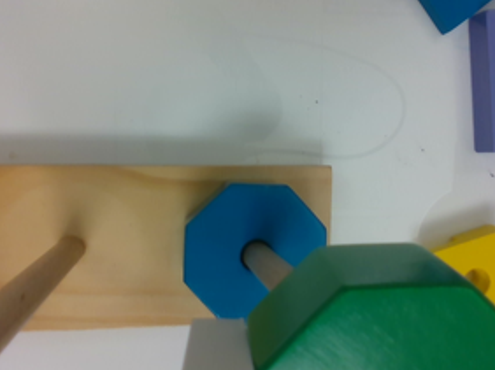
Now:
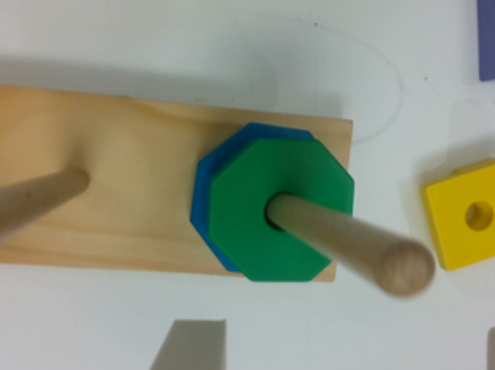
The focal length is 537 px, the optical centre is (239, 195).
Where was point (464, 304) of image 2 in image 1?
hidden
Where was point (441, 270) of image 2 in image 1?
hidden
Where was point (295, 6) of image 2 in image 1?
[288, 77]
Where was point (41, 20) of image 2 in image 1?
[44, 94]
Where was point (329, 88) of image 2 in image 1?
[321, 154]
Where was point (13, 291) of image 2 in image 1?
[15, 355]
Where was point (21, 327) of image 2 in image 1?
out of view
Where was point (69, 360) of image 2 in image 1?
out of view
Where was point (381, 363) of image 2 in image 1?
out of view
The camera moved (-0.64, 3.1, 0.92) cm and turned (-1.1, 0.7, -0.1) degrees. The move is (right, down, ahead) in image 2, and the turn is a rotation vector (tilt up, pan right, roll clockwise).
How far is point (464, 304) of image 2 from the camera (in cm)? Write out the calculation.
In image 1: hidden, so can't triangulate
Depth by eye: about 33.1 cm
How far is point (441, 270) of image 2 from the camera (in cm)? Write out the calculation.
In image 1: hidden, so can't triangulate
Depth by eye: about 32.7 cm
